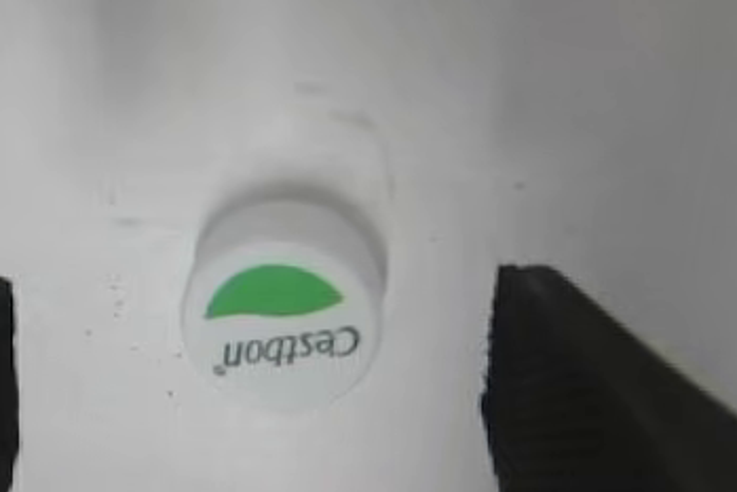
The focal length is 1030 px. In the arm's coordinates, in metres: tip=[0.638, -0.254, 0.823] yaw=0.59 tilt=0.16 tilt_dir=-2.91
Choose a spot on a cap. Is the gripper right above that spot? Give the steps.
Cap: at (281, 317)
Going straight down, the gripper lands at: (286, 217)
Error right in the image ≈ 0.000 m
Error up in the image ≈ -0.014 m
Image right, in the arm's axes = (cos(yaw), sin(yaw)) = (cos(0.59), sin(0.59)) = (0.831, 0.556)
Image up, in the arm's axes = (-sin(yaw), cos(yaw)) = (-0.556, 0.831)
Move = error right × image right + error up × image up = 0.000 × (0.831, 0.556) + (-0.014) × (-0.556, 0.831) = (0.008, -0.012) m
New position = tip + move = (0.638, -0.254) + (0.008, -0.012) = (0.646, -0.266) m
Distance to move = √(0.008² + (-0.012)²) = 0.014 m
Lined up (within 0.02 m)? 0.014 < 0.02, so yes
